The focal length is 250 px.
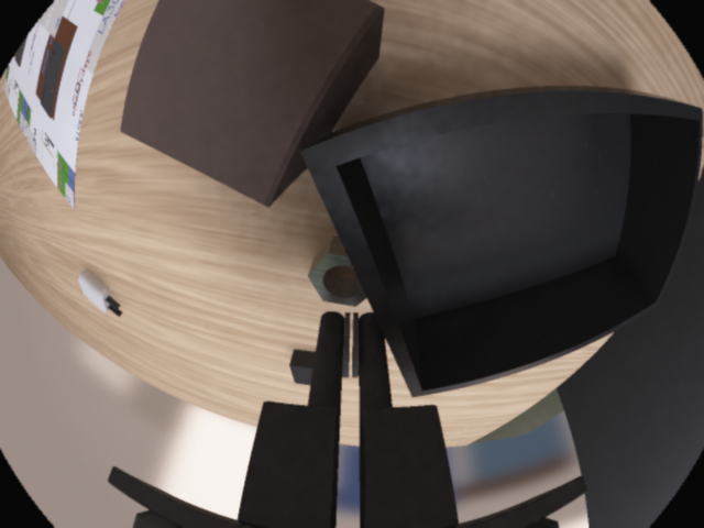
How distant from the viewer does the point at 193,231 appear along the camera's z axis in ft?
0.35

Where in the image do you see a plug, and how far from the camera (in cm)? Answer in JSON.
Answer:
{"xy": [98, 293], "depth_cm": 13.5}

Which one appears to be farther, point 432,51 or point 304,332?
point 304,332

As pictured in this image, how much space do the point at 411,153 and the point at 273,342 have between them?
0.14m

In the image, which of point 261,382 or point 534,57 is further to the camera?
point 261,382

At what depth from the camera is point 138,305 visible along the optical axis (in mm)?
155

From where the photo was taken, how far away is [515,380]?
0.17 meters

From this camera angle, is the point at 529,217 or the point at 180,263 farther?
the point at 180,263

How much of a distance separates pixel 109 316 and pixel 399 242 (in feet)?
1.04

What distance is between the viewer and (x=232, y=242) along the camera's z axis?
0.11 meters

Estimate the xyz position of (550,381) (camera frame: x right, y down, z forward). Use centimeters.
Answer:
(20.7, 12.2, 17.8)

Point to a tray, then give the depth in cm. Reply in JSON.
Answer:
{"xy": [510, 221], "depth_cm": 8.8}

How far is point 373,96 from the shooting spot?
0.230 feet

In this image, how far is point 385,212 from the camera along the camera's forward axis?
3.63 inches

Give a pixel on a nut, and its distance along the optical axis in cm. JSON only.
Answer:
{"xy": [331, 281], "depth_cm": 11.0}

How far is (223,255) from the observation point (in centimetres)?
11.5

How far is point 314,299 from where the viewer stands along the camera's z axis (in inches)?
4.98

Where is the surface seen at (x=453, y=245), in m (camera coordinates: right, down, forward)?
(0.043, -0.008, 0.098)

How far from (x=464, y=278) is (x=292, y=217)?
8.2 centimetres

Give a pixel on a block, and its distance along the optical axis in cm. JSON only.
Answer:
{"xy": [301, 366], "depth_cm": 14.4}
